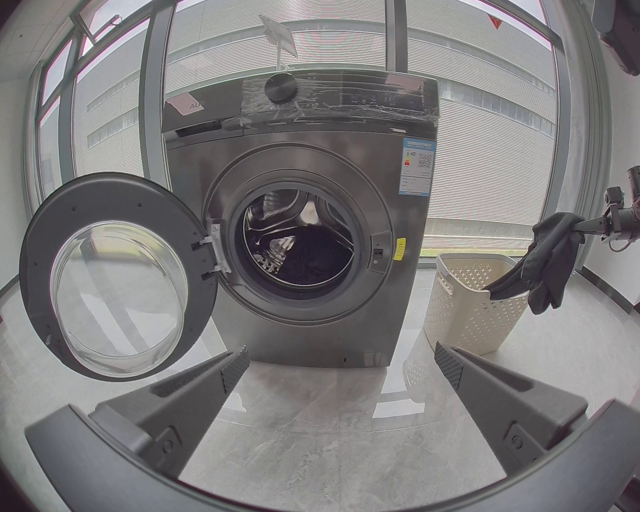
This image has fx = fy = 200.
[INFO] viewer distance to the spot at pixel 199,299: 43.5 centimeters
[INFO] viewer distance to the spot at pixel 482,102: 77.1 centimeters
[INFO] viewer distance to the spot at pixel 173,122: 32.0 centimeters
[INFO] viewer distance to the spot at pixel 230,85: 29.2 centimeters
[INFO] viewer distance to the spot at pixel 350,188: 37.5 centimeters
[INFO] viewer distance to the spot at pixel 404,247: 41.2 centimeters
